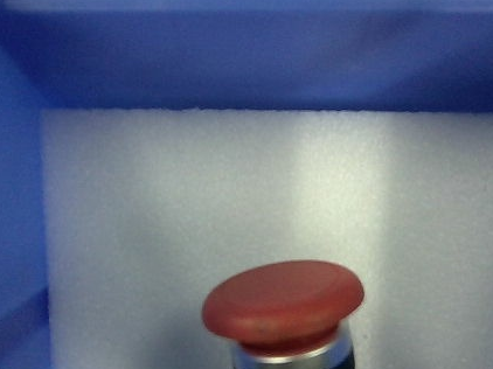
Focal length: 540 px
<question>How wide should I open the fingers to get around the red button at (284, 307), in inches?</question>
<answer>1.5 in</answer>
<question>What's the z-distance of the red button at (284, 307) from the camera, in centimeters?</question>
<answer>13.0 cm</answer>
